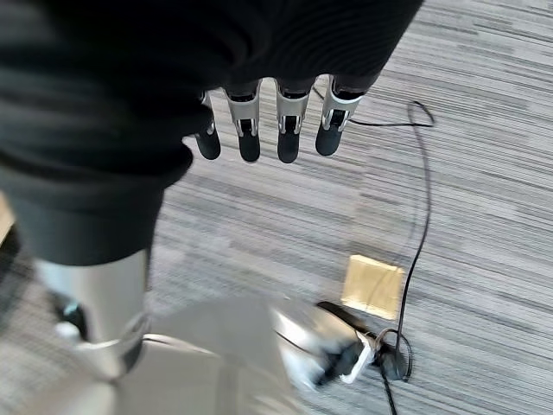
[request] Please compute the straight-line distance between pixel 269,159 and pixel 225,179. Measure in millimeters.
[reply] 118 millimeters
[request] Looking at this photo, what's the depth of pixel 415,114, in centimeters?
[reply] 70.4 centimeters
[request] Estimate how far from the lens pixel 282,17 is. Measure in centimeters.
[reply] 6.1 centimeters
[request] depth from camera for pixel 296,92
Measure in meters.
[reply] 0.126 meters
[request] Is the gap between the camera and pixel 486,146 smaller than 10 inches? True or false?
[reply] false
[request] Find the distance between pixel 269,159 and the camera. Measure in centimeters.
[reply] 67.5 centimeters
